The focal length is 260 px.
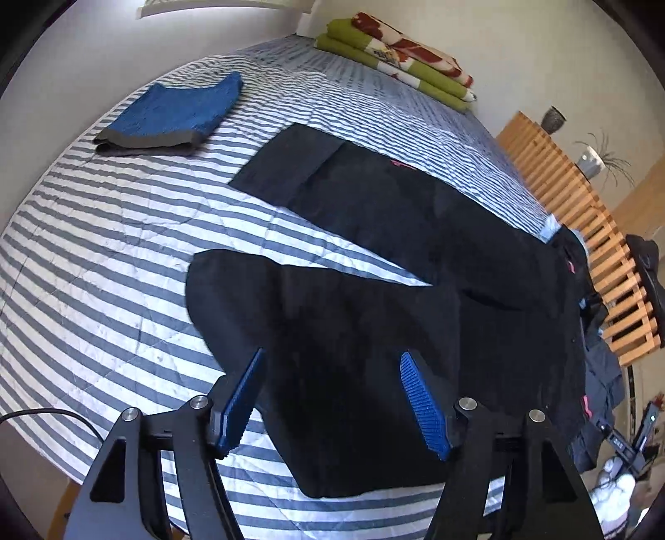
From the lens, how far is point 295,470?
0.519ft

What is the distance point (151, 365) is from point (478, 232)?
497 mm

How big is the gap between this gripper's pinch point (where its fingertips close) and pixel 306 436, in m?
0.100

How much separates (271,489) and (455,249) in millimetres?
378

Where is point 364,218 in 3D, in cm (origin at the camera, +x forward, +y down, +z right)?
(32.6, -8.4, 4.0)

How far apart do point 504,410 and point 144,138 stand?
645mm

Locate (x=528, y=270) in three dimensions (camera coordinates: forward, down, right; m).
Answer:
(0.385, -0.024, 0.372)

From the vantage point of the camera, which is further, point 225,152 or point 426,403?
point 225,152

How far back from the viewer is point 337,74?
68.1 centimetres

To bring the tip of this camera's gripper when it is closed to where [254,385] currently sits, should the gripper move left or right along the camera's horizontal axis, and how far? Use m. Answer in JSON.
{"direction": "left", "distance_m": 0.031}

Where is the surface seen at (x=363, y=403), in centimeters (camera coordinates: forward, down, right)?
(20.7, 10.6, 2.6)

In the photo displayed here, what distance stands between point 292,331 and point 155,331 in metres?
0.130

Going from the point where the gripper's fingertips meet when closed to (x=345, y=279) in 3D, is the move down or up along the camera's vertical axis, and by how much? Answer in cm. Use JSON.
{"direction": "up", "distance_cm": 3.8}

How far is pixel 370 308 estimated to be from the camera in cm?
26.1

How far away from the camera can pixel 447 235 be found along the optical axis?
365 mm

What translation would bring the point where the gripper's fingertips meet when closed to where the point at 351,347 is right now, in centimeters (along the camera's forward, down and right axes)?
(10.1, 2.6, 1.7)

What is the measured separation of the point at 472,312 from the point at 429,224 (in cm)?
14.9

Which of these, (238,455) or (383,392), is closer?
(238,455)

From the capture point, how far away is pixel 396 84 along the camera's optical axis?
0.942 meters

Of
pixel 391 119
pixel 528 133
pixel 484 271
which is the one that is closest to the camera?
pixel 484 271

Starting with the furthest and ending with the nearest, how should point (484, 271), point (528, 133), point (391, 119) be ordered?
point (528, 133) → point (391, 119) → point (484, 271)

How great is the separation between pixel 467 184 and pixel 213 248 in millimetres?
557

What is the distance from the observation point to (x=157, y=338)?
18.6 cm

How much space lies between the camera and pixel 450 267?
1.089ft

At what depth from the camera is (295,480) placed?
15.7 cm

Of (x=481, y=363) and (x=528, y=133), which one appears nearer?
(x=481, y=363)

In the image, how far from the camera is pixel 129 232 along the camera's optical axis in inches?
8.50
